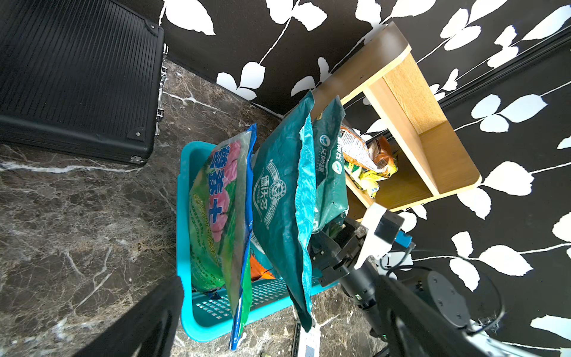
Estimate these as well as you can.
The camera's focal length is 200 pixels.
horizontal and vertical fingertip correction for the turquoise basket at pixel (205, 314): left 103 mm, down 196 mm
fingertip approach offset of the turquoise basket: 100 mm
